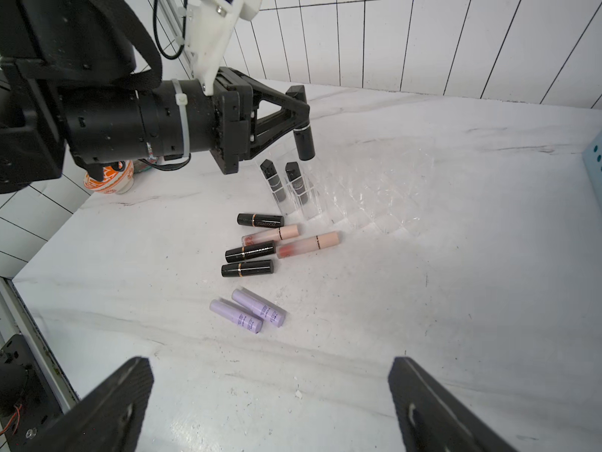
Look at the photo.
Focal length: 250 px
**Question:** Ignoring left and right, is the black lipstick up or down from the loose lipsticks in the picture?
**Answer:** Up

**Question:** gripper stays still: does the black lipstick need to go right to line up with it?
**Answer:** Nope

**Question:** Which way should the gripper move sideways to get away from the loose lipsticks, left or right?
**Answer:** Right

